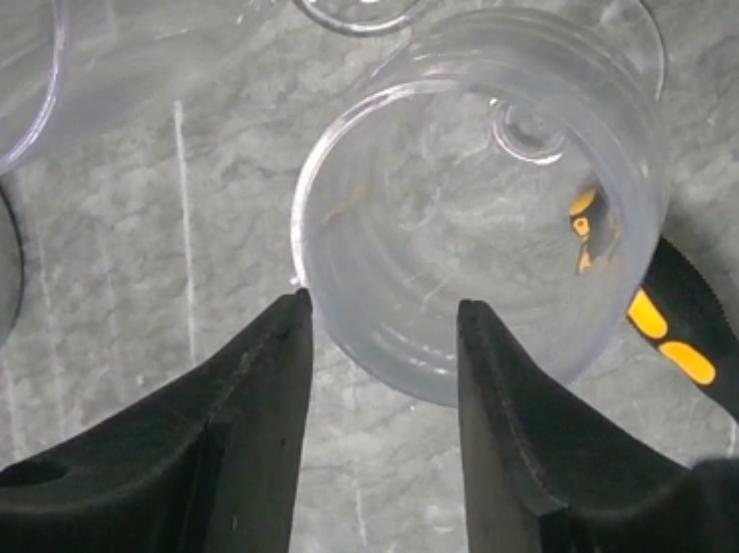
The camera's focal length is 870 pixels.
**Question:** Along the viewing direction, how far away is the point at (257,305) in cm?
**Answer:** approx. 37.6cm

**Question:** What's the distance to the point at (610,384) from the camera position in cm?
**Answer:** approx. 34.1cm

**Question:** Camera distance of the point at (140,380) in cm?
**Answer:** approx. 41.2cm

